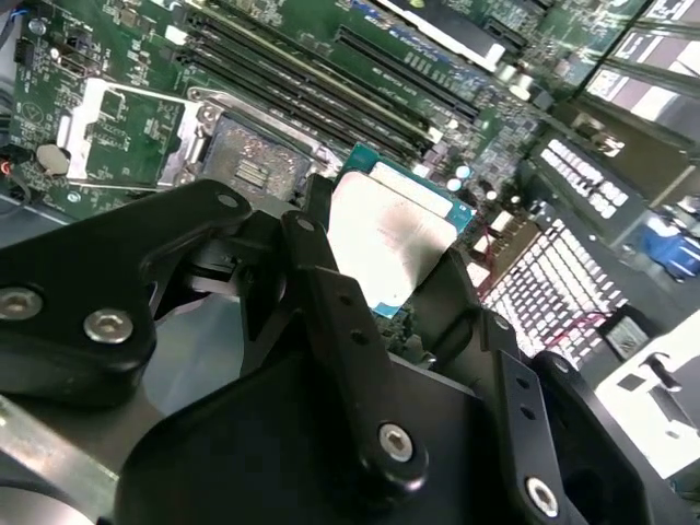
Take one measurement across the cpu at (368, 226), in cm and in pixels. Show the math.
Real size ≈ 4.3 cm
Edges: (330, 203), (433, 267)
Size in the image = √((433 − 330)² + (267 − 203)²) = 121 px
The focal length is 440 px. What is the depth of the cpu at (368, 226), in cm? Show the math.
Distance from the camera = focal length × real size / size in the image = 440 × 4.3 / 121 = 15.6 cm
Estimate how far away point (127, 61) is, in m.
0.24
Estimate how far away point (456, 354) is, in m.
0.12
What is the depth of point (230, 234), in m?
0.10
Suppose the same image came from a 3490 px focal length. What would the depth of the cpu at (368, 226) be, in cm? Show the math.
Distance from the camera = focal length × real size / size in the image = 3490 × 4.3 / 121 = 124.0 cm
